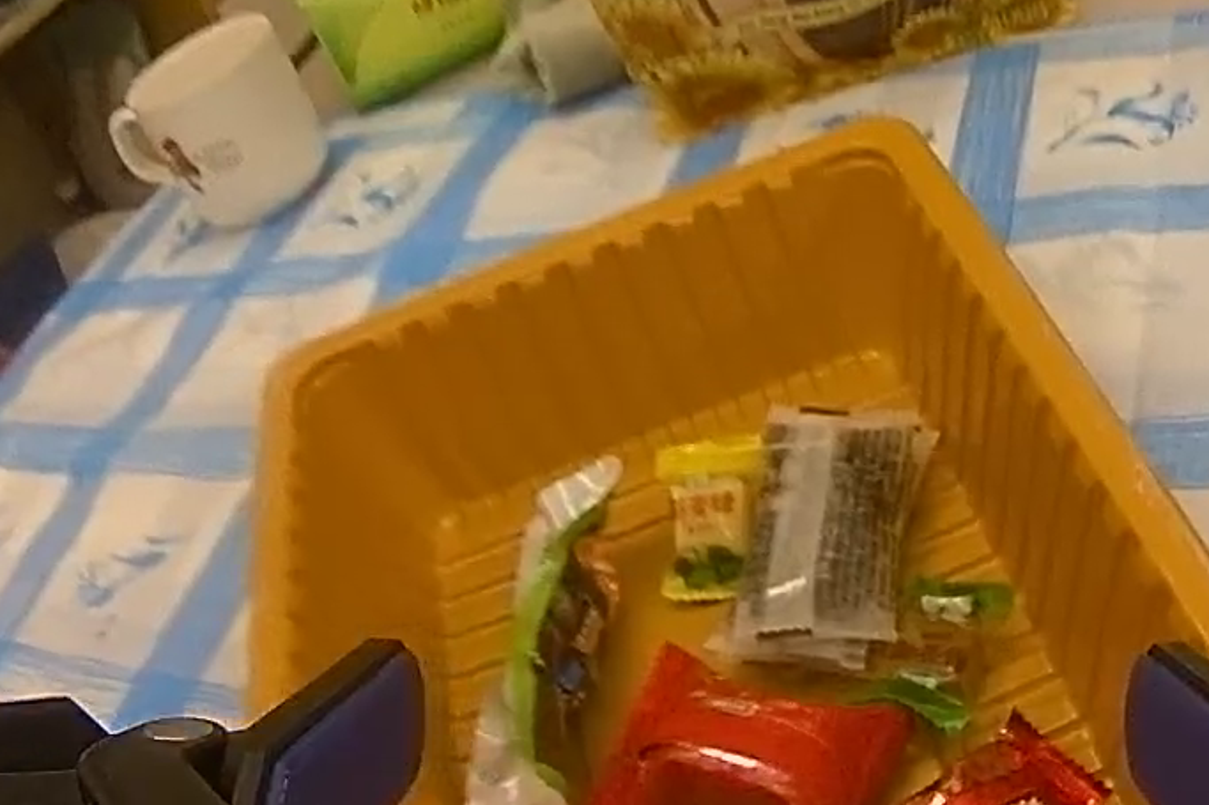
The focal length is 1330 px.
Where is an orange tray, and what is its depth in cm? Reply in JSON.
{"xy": [1062, 395], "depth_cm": 29.8}
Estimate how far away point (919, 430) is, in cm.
38.2
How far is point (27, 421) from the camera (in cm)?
56.5
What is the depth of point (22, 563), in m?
0.482
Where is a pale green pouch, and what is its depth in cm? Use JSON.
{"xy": [549, 643], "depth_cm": 33.4}
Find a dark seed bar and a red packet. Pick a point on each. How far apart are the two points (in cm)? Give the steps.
Dark seed bar: pixel (832, 536), depth ≈ 34.2 cm
Red packet: pixel (735, 758), depth ≈ 28.9 cm
Offset across the image ≈ 4.9 cm
Depth offset = 34.2 − 28.9 = 5.3 cm
Straight-line distance = √(offset across the image² + depth offset²) = √(4.9² + 5.3²) = 7.2 cm
